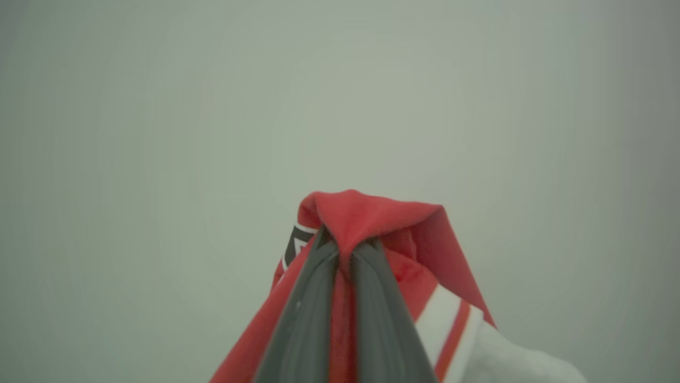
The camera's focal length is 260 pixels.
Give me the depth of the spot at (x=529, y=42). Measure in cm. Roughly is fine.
40 cm
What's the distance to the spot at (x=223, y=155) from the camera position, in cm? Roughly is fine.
40 cm
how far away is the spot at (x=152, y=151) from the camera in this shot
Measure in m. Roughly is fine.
0.38 m
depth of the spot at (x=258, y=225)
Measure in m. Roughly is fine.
0.41 m
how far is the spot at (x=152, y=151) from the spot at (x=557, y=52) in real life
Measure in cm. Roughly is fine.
67 cm
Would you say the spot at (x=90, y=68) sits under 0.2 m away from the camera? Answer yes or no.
No
